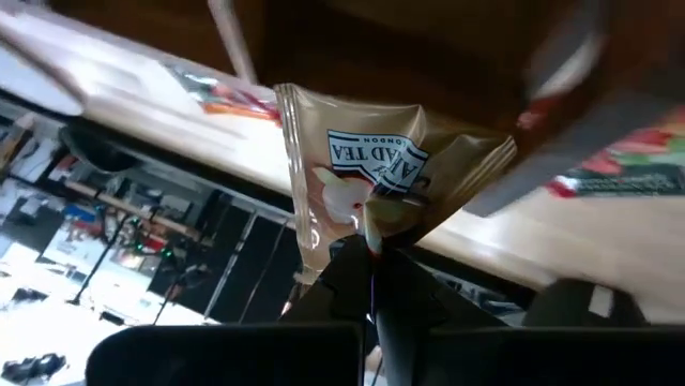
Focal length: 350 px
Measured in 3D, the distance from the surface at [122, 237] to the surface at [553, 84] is 359.0 centimetres.
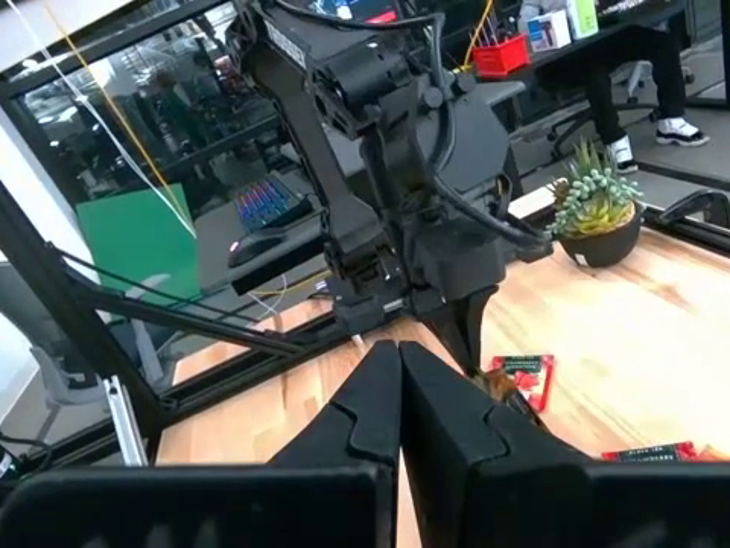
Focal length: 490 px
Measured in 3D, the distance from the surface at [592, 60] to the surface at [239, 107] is 237.2 centimetres.
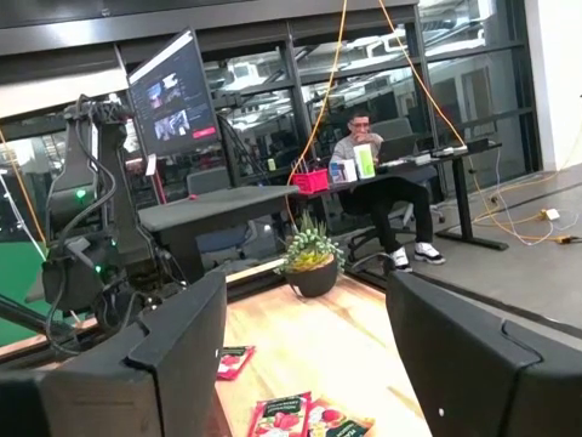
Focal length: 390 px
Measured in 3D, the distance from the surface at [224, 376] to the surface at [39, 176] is 373.7 centimetres.
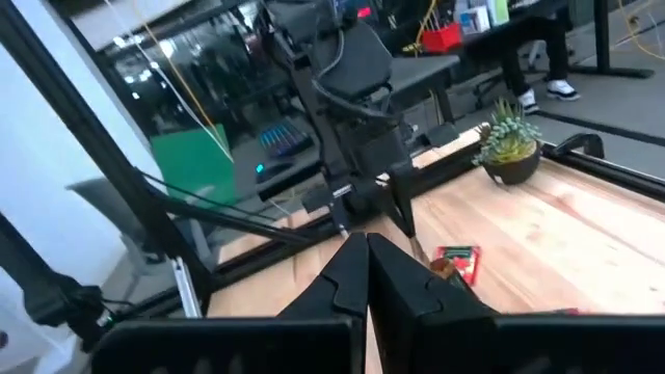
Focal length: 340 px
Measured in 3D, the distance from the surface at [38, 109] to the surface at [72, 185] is 150.3 centimetres.
